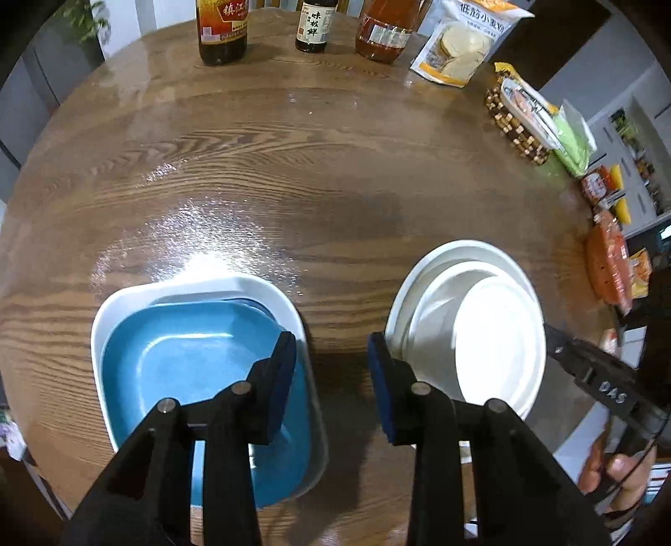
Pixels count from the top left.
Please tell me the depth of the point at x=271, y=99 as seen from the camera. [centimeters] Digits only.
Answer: 21.3
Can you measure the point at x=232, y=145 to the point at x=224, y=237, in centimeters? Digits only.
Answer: 8.8
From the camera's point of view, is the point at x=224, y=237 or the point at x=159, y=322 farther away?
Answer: point at x=224, y=237
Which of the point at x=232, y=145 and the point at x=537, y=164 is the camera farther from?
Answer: point at x=537, y=164
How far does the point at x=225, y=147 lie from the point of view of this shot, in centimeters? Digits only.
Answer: 18.8
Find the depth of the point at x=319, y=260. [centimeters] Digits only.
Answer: 18.1
